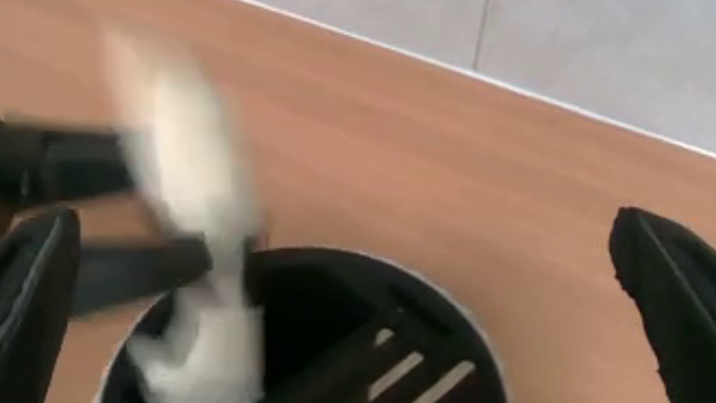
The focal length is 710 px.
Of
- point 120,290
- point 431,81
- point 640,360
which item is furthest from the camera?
point 431,81

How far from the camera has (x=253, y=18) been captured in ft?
2.87

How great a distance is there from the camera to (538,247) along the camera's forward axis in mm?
608

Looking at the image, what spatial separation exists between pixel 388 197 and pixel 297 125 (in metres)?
0.14

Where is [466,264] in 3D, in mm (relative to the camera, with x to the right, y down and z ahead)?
(87, 52, 590)

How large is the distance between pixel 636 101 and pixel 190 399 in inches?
23.62

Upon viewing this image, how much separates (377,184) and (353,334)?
15.62 inches

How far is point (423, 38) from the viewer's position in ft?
2.62

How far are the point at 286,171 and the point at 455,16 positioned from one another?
25.1 cm

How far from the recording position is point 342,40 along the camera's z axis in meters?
0.84

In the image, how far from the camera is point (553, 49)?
28.77 inches

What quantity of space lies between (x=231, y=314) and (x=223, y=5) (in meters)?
0.71

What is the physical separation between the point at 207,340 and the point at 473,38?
0.59 m

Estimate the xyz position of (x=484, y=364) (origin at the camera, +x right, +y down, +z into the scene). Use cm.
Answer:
(4.6, 6.0, 26.2)

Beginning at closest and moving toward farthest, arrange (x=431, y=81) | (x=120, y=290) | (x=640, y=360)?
1. (x=120, y=290)
2. (x=640, y=360)
3. (x=431, y=81)

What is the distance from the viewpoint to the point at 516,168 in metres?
0.69

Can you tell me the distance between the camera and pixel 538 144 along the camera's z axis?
72.2 cm

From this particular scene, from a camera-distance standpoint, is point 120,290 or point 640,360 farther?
point 640,360

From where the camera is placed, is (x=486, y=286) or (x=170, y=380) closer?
(x=170, y=380)

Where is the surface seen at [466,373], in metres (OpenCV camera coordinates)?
(0.039, 0.063, 0.260)

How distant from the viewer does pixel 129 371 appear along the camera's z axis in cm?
24.9

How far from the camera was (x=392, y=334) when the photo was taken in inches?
10.68
